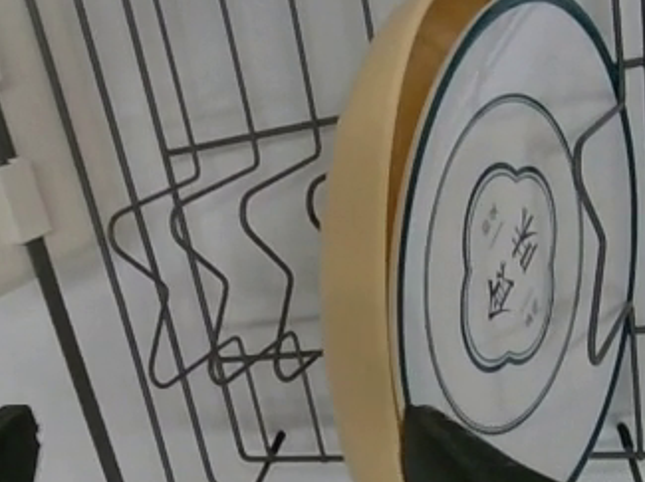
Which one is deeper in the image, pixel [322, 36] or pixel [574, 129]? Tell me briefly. Between pixel [322, 36] and pixel [574, 129], the one that lies farther from the camera is pixel [322, 36].
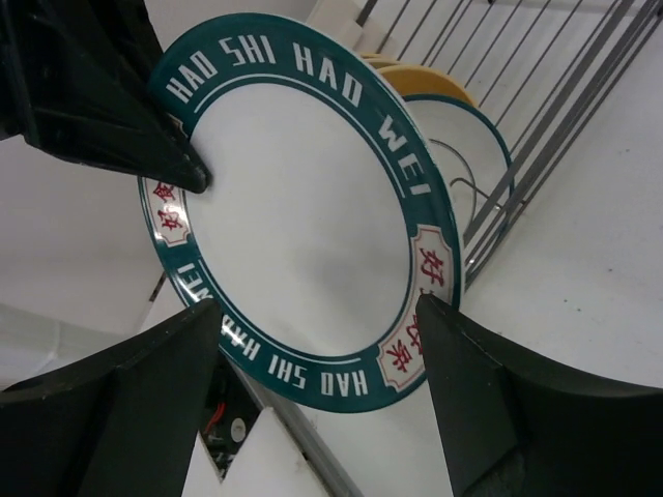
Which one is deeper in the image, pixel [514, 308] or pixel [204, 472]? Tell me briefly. Between pixel [514, 308] and pixel [204, 472], the one that lies farther from the camera is pixel [204, 472].
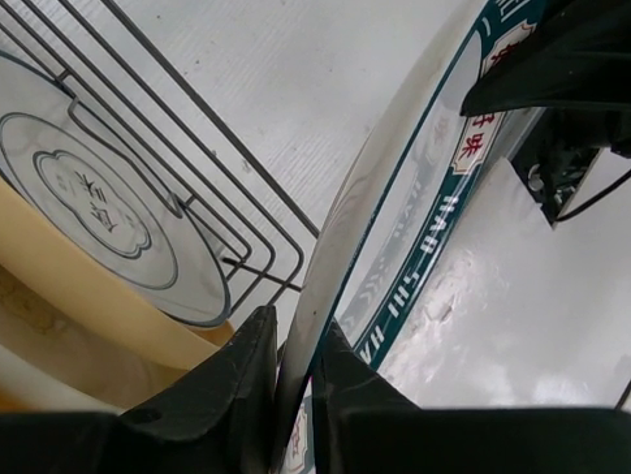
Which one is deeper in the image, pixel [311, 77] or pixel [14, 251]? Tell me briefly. Between pixel [311, 77] and pixel [14, 251], the one that lies farther from the camera is pixel [311, 77].
